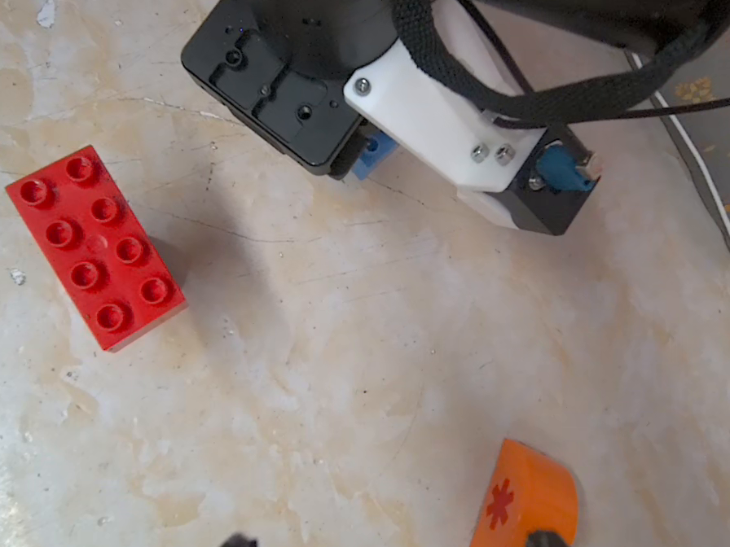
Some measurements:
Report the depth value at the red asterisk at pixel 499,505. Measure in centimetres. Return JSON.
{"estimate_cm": 28.0}
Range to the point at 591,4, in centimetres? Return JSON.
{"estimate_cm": 12.0}
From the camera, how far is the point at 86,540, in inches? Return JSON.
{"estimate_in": 9.9}
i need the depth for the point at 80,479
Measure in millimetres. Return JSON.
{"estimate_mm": 255}
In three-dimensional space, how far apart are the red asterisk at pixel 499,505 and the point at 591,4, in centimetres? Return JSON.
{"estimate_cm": 23.2}
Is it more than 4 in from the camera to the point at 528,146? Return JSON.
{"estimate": true}
